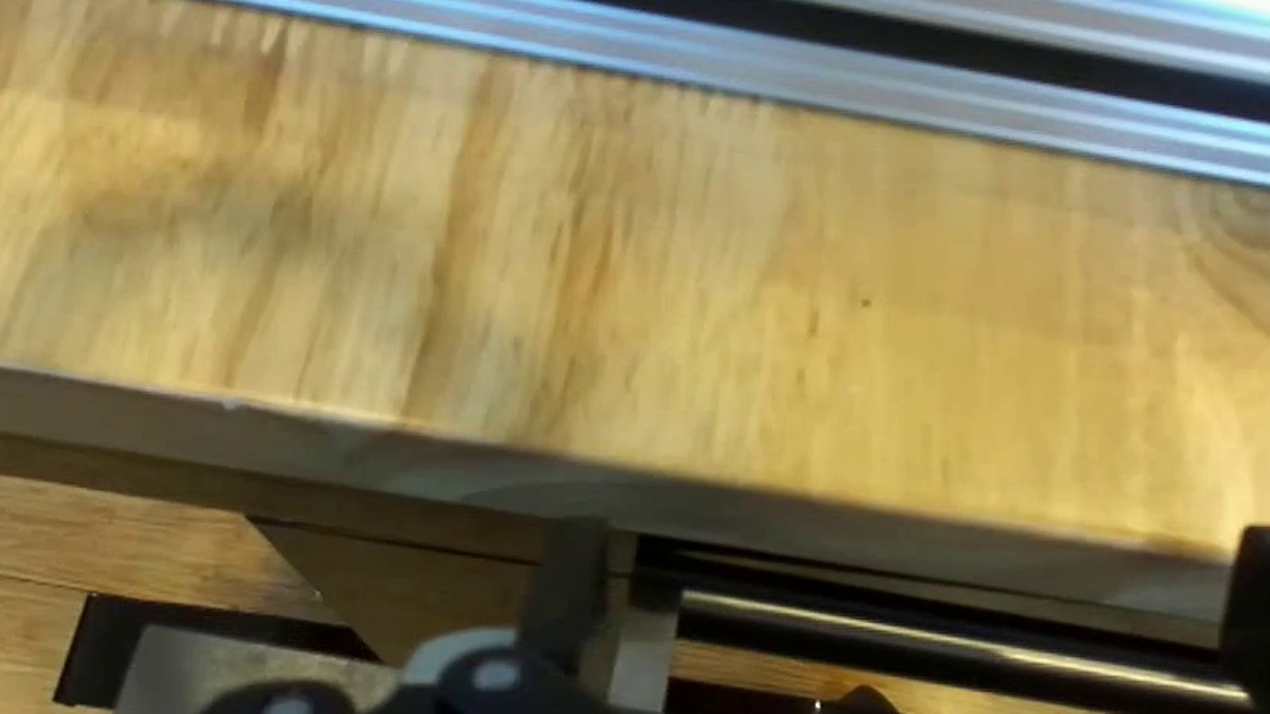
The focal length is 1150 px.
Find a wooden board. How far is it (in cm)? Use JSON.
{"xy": [113, 220], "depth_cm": 17.0}
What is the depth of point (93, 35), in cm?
18.2
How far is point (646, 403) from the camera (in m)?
0.166
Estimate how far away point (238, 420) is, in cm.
16.6
